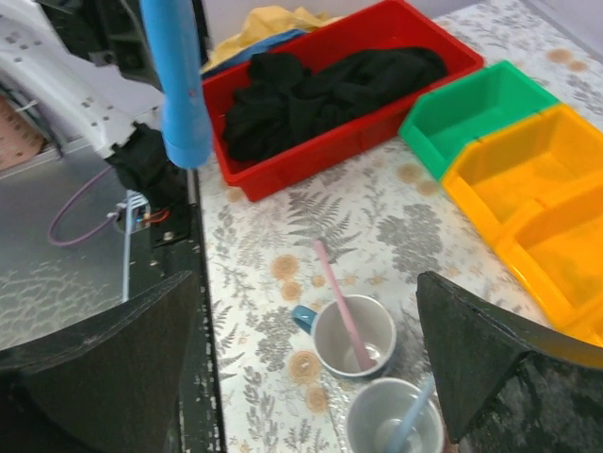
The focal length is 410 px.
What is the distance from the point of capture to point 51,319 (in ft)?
2.086

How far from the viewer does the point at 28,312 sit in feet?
2.154

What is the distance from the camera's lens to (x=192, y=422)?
19.31 inches

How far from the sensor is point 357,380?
0.378 meters

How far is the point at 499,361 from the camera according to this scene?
84 mm

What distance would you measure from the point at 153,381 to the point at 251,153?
618mm

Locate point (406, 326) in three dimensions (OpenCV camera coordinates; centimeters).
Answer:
(12.8, 12.1, 49.2)

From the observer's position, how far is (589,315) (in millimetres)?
394

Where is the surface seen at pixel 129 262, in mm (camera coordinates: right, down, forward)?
(-278, 59, 662)

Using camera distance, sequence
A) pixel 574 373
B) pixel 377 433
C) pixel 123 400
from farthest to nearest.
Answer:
1. pixel 377 433
2. pixel 123 400
3. pixel 574 373

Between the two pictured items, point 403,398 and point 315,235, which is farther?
point 315,235

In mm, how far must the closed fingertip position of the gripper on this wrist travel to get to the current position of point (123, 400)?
74

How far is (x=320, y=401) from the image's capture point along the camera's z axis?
1.533ft

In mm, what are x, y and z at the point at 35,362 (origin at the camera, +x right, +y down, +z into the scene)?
(-45, 23, 68)

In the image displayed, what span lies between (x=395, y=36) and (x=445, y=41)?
17.1cm

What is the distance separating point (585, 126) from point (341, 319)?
1.283 feet

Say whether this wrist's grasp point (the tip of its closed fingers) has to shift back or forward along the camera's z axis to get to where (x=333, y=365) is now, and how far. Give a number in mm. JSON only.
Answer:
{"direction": "forward", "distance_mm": 252}

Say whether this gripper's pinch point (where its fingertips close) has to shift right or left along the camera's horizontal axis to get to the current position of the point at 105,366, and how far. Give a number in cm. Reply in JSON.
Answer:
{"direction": "left", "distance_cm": 4.2}

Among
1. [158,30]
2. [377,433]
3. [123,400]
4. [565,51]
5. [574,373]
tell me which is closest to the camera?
[574,373]

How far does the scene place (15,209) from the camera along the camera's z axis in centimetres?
82.6

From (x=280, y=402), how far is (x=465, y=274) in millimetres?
278

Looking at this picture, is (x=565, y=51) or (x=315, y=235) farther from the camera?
(x=565, y=51)

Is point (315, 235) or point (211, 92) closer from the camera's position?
point (315, 235)

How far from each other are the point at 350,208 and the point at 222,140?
26.7 cm

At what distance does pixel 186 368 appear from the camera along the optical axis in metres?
0.533

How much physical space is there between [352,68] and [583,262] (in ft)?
1.424

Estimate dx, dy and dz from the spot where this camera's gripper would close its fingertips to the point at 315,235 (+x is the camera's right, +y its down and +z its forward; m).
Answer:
(0.019, -0.007, 0.457)
